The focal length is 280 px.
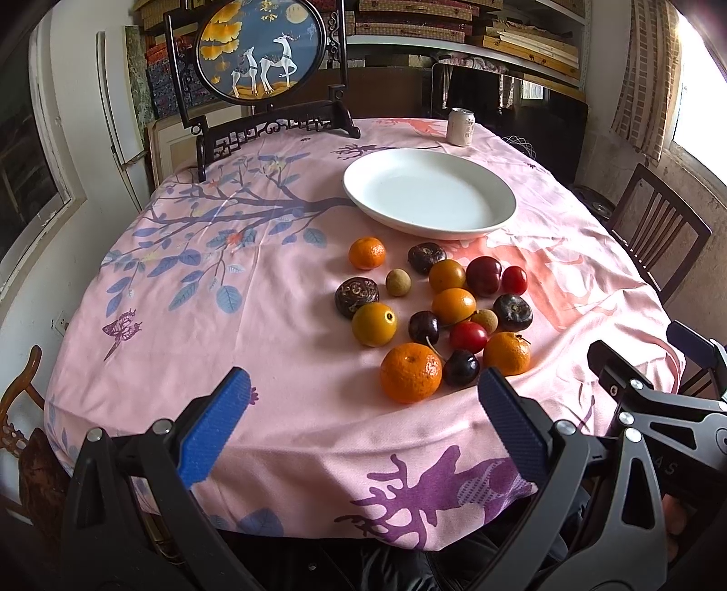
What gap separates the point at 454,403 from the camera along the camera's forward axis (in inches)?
6.67

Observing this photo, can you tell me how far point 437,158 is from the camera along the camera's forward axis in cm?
45.2

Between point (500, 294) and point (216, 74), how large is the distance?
65.8cm

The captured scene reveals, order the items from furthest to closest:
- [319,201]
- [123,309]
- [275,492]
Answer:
[319,201] → [123,309] → [275,492]

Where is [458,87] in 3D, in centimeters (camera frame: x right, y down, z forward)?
(112.7, -238.7, 256.1)

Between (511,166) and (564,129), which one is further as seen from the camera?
(564,129)

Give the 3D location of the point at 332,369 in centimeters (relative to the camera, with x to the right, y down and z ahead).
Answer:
(-2.5, 6.6, 22.0)

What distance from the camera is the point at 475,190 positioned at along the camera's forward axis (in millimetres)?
413

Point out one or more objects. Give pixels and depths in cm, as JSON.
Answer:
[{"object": "smooth white oval plate", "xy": [429, 197], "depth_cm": 39.1}]

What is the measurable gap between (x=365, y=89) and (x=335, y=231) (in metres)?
1.126

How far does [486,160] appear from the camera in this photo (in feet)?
1.648

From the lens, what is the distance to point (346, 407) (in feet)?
0.643

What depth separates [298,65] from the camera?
1.576 ft

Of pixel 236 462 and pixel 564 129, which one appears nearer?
pixel 236 462

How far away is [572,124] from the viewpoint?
1023mm

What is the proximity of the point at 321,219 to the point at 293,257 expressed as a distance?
0.079 m

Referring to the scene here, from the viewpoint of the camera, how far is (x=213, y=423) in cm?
7.6

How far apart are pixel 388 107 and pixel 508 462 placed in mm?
1389
